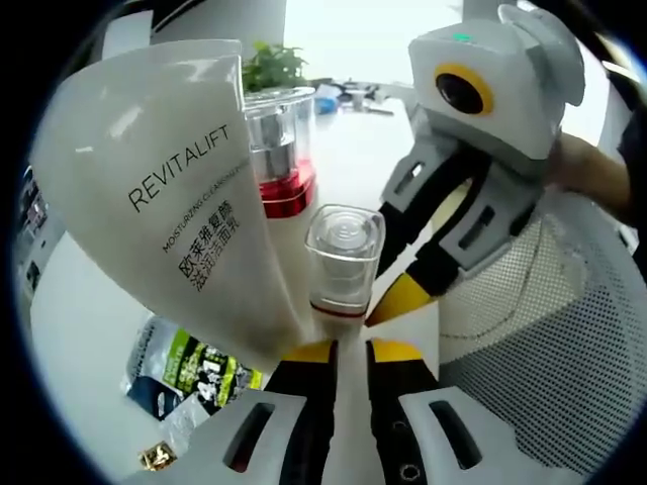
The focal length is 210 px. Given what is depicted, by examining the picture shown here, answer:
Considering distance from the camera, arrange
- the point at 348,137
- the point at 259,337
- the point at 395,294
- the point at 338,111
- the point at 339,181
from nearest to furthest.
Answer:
1. the point at 259,337
2. the point at 395,294
3. the point at 339,181
4. the point at 348,137
5. the point at 338,111

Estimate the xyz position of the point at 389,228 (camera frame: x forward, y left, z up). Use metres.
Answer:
(0.124, -0.027, 0.012)

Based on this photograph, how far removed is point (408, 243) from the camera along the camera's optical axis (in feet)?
0.44

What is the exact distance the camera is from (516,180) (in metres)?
0.08

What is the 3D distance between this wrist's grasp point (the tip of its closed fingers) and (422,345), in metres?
0.08

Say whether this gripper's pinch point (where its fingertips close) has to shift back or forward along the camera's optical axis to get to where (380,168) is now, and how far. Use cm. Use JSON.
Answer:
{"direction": "forward", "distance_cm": 25.1}

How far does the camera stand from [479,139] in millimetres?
78

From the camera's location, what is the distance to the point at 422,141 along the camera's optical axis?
0.376 ft

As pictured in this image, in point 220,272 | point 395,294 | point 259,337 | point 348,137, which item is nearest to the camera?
point 220,272

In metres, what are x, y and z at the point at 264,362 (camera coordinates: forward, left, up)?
(0.079, 0.035, -0.049)

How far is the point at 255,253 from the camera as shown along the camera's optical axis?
0.199 feet

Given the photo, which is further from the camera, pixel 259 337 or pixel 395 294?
pixel 395 294

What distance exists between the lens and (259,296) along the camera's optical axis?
0.06m

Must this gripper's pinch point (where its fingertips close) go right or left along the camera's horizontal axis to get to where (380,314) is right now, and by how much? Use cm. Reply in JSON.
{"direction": "right", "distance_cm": 2.4}

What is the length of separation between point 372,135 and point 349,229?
539mm

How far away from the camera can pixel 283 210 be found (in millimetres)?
80

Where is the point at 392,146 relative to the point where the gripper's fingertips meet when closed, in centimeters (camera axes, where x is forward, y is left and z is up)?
(34.9, -12.1, 30.2)

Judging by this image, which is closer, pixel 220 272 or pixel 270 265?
pixel 220 272

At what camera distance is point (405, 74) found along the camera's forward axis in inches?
59.59

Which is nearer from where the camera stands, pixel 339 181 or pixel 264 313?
pixel 264 313

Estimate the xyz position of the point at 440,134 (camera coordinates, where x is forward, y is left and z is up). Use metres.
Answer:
(0.105, -0.057, 0.067)

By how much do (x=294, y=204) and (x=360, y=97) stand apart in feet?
3.70

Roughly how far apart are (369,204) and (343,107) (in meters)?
0.77

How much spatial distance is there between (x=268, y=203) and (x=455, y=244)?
0.09 metres

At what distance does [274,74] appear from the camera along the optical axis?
60.9cm

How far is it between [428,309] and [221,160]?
0.20 metres
